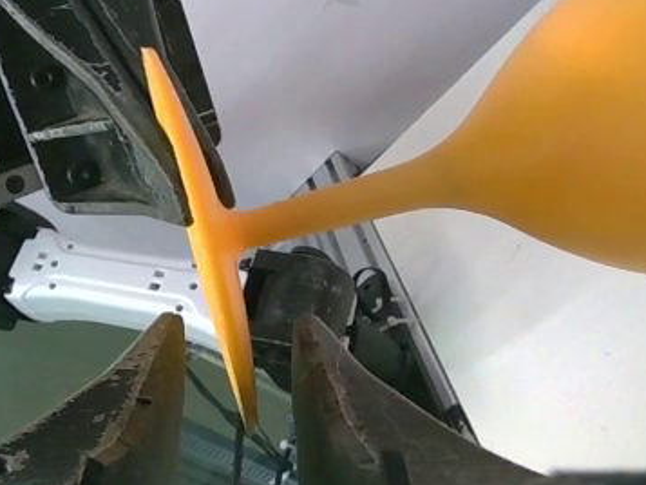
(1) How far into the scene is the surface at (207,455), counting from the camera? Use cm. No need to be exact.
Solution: Around 105 cm.
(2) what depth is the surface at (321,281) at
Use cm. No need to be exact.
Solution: Around 48 cm.
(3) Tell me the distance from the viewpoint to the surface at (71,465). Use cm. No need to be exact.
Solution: Around 7 cm.
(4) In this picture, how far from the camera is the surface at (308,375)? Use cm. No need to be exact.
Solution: Around 11 cm.
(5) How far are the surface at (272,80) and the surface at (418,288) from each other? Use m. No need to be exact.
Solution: Around 0.28 m.
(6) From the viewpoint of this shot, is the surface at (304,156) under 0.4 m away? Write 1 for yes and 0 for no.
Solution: 0
